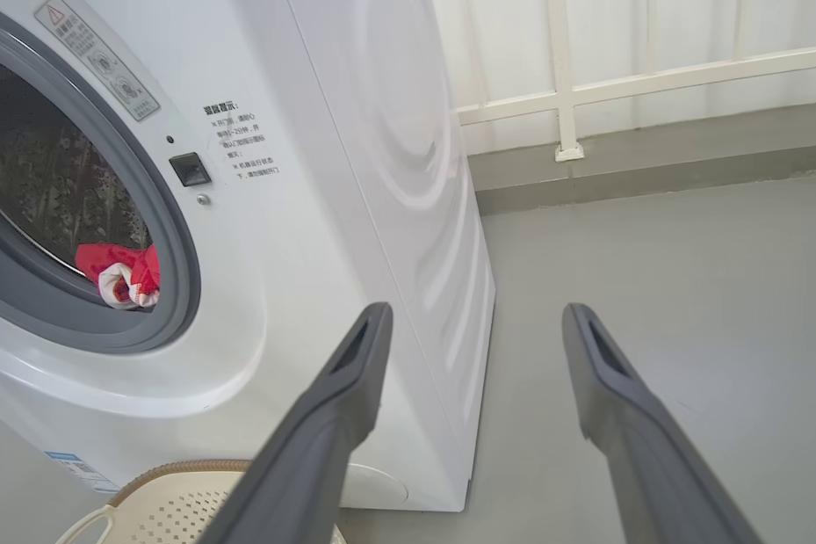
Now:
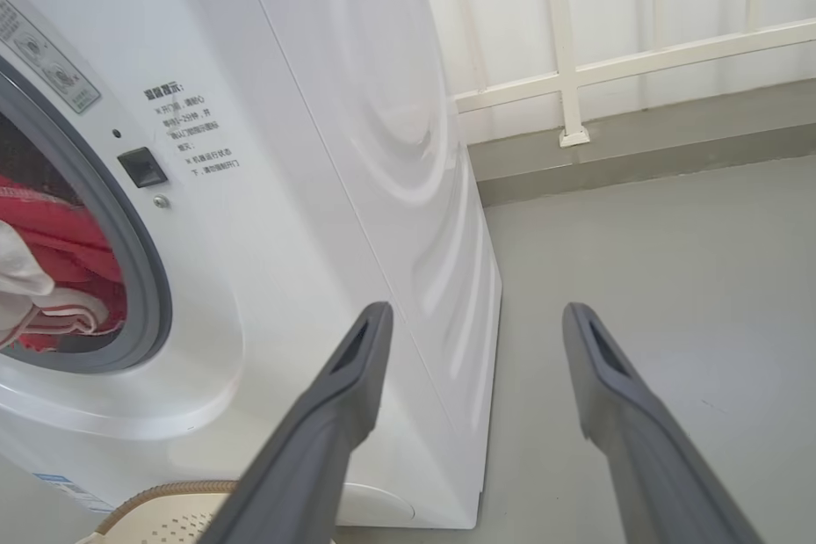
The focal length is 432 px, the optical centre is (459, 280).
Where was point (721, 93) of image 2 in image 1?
[710, 116]
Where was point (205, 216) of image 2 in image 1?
[243, 213]
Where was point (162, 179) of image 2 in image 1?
[206, 180]
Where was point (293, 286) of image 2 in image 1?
[315, 277]
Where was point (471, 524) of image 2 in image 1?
[459, 507]
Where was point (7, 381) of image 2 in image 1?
[32, 360]
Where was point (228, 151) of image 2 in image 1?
[270, 160]
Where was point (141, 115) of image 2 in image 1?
[198, 126]
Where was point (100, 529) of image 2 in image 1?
[112, 502]
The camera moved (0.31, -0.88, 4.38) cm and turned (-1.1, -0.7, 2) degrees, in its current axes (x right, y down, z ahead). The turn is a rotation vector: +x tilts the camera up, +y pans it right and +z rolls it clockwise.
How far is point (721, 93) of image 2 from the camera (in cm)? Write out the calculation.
Same point in image 1: (710, 116)
Lens distortion: small
Without the rotation = (710, 116) rotated by (1.1, 0.7, -2) degrees = (713, 96)
Shift in x = 713 - 721 = -8 px, too small to triangulate
Depth by eye ~ 113.7 cm
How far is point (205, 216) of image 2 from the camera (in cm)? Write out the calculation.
Same point in image 1: (243, 213)
Lens distortion: small
Without the rotation = (243, 213) rotated by (1.1, 0.7, -2) degrees = (247, 212)
Shift in x = 247 - 205 = 42 px
Pixels from centre = 247 - 459 = -212 px
Depth = (focal length * move right - pixels from centre * move ahead) / shift = (432 * 0.31 - (-212) * 4.38) / 42 = (133.92 - (-928.56)) / 42 = 1062.48 / 42 = 25.3 cm
